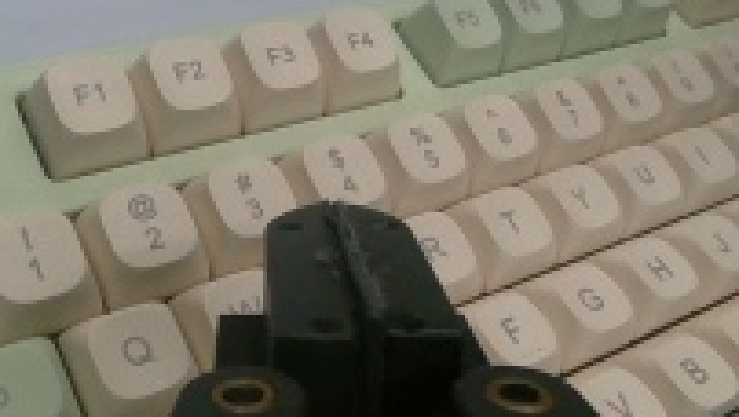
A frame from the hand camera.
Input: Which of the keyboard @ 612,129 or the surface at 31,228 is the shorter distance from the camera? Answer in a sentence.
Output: Measured from the camera, the closer of the keyboard @ 612,129 and the surface at 31,228 is the surface at 31,228.
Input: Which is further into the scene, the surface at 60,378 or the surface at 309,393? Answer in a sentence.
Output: Between the surface at 60,378 and the surface at 309,393, the one lying at greater depth is the surface at 60,378.
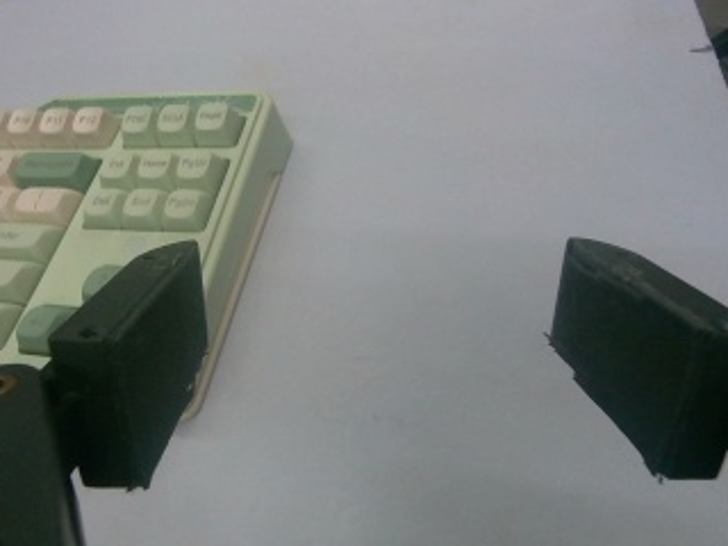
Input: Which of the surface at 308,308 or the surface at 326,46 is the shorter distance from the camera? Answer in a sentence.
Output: Measured from the camera, the closer of the surface at 308,308 and the surface at 326,46 is the surface at 308,308.
